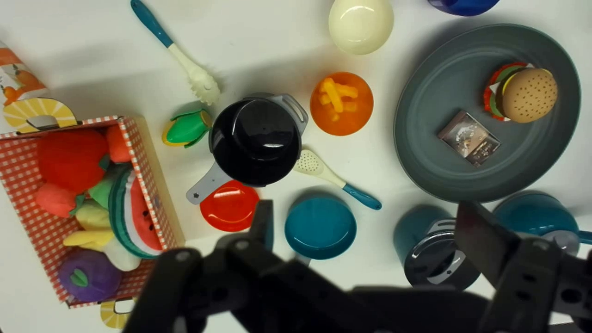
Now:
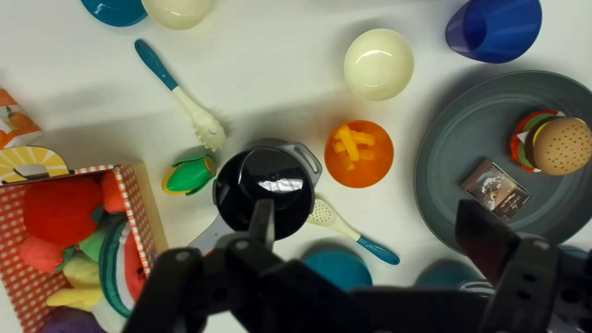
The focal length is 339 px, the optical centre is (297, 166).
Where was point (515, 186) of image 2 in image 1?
[486, 134]
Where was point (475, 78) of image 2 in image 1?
[452, 33]
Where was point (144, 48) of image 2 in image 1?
[139, 7]
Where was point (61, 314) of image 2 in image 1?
[76, 254]
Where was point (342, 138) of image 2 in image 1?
[327, 91]
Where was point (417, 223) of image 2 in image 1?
[398, 171]
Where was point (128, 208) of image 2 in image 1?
[133, 155]
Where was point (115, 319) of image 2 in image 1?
[125, 257]
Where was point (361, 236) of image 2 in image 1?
[346, 183]
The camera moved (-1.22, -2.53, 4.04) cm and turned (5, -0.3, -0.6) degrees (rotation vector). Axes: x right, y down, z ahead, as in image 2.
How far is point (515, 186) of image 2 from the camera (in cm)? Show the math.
In image 1: (486, 134)
Lens distortion: small
With the camera's turn undone = (486, 134) rotated by (-5, 0.3, 0.6) degrees = (488, 166)
Parallax in x = 488 − 515 = -27 px
Pixels from centre = 488 − 297 = 191 px
Depth = (focal length × move right − pixels from centre × move ahead) / parallax = (339 × (-1.22) − 191 × 4.04) / (-27) = (-413.58 − 771.64) / (-27) = -1185.22 / (-27) = 43.9 cm
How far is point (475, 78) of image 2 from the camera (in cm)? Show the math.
In image 1: (452, 33)
Lens distortion: small
With the camera's turn undone = (452, 33) rotated by (-5, 0.3, 0.6) degrees = (451, 67)
Parallax in x = 451 − 475 = -24 px
Pixels from centre = 451 − 297 = 154 px
Depth = (focal length × move right − pixels from centre × move ahead) / parallax = (339 × (-1.22) − 154 × 4.04) / (-24) = (-413.58 − 622.16) / (-24) = -1035.74 / (-24) = 43.2 cm
